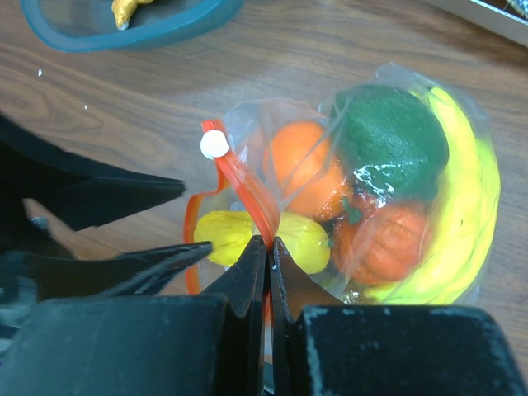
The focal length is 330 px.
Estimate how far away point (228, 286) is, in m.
0.09
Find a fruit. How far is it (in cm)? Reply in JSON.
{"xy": [388, 134], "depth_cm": 23.1}
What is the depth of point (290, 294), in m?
0.08
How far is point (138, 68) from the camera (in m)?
0.38
